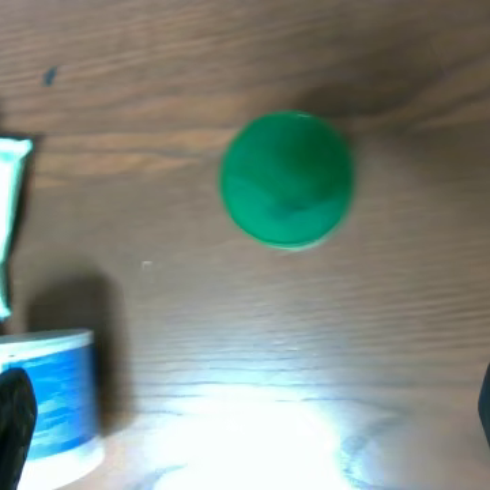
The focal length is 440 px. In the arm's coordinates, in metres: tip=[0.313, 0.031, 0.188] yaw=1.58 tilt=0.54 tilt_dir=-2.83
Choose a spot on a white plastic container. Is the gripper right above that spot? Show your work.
White plastic container: at (52, 354)
Going straight down, the gripper lands at: (304, 323)
Error right in the image ≈ -0.142 m
Error up in the image ≈ -0.016 m
Image right, in the arm's axes = (cos(yaw), sin(yaw)) = (cos(1.58), sin(1.58)) = (-0.009, 1.000)
Image up, in the arm's axes = (-sin(yaw), cos(yaw)) = (-1.000, -0.009)
Move = error right × image right + error up × image up = -0.142 × (-0.009, 1.000) + (-0.016) × (-1.000, -0.009) = (0.017, -0.142) m
Goal = tip + move = (0.313, 0.031) + (0.017, -0.142) = (0.330, -0.111) m
Distance to move = √(0.017² + (-0.142)²) = 0.143 m
Lined up (within 0.02 m)? 0.143 ≥ 0.02, so no
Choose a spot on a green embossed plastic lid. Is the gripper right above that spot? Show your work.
Green embossed plastic lid: at (287, 162)
Going straight down, the gripper lands at: (304, 323)
Error right in the image ≈ -0.001 m
Error up in the image ≈ 0.083 m
Image right, in the arm's axes = (cos(yaw), sin(yaw)) = (cos(1.58), sin(1.58)) = (-0.009, 1.000)
Image up, in the arm's axes = (-sin(yaw), cos(yaw)) = (-1.000, -0.009)
Move = error right × image right + error up × image up = -0.001 × (-0.009, 1.000) + 0.083 × (-1.000, -0.009) = (-0.083, -0.002) m
Goal = tip + move = (0.313, 0.031) + (-0.083, -0.002) = (0.230, 0.029) m
Distance to move = √((-0.083)² + (-0.002)²) = 0.083 m
Lined up (within 0.02 m)? 0.083 ≥ 0.02, so no
